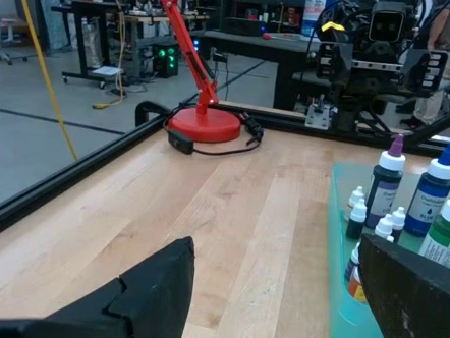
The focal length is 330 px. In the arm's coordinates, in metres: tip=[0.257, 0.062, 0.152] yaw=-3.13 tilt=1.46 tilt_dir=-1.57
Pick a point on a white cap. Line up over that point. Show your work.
White cap: pixel (384, 228)
Going straight down, the gripper lands: below the picture
Gap right in the picture: about 0.153 m
Gap up in the picture: about 0.205 m
Picture right, in the arm's axes = (cos(yaw), sin(yaw)) = (cos(-3.13), sin(-3.13)) = (-1.000, -0.012)
Picture up, in the arm's axes = (-sin(yaw), cos(yaw)) = (0.012, -1.000)
Move = gap right * picture right + gap up * picture up = 0.153 * (-1.000, -0.012) + 0.205 * (0.012, -1.000) = (-0.151, -0.207) m
Target = tip + move = (0.257, 0.062) + (-0.151, -0.207) = (0.106, -0.145) m
Length of the move = sqrt((-0.151)^2 + (-0.207)^2) = 0.256 m
Lined up already (within 0.02 m)? 0.256 >= 0.02, so no
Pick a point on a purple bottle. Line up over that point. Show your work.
Purple bottle: pixel (388, 171)
Going straight down, the gripper lands: below the picture
Gap right in the picture: about 0.157 m
Gap up in the picture: about 0.242 m
Picture right, in the arm's axes = (cos(yaw), sin(yaw)) = (cos(-3.13), sin(-3.13)) = (-1.000, -0.012)
Picture up, in the arm's axes = (-sin(yaw), cos(yaw)) = (0.012, -1.000)
Move = gap right * picture right + gap up * picture up = 0.157 * (-1.000, -0.012) + 0.242 * (0.012, -1.000) = (-0.154, -0.244) m
Target = tip + move = (0.257, 0.062) + (-0.154, -0.244) = (0.103, -0.182) m
Length of the move = sqrt((-0.154)^2 + (-0.244)^2) = 0.289 m
Lined up already (within 0.02 m)? 0.289 >= 0.02, so no
